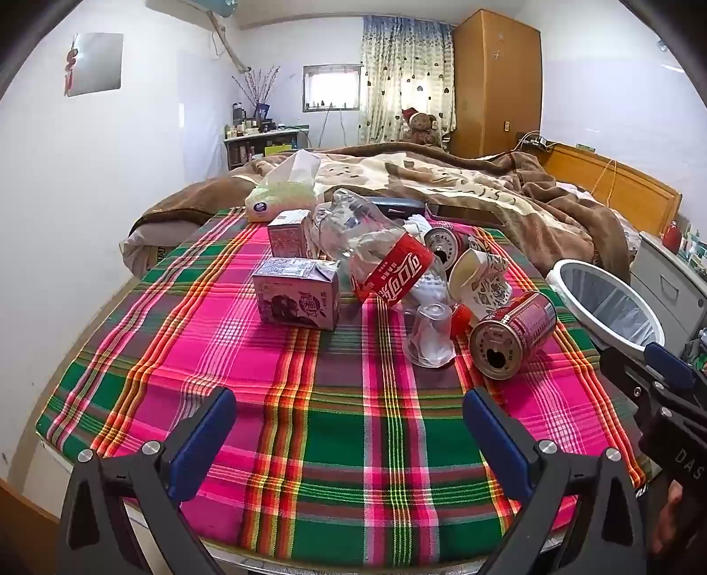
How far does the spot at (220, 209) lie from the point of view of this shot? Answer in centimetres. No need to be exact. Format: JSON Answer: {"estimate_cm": 63}
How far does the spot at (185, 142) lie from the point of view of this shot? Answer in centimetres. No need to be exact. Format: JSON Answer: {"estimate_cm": 149}
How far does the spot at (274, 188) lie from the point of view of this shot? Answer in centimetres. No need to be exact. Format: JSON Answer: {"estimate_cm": 46}
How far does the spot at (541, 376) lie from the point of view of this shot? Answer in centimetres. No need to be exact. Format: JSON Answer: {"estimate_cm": 19}
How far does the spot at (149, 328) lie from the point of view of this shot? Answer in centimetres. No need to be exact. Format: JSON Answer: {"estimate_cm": 23}
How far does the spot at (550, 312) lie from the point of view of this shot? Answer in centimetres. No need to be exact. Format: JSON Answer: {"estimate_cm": 19}
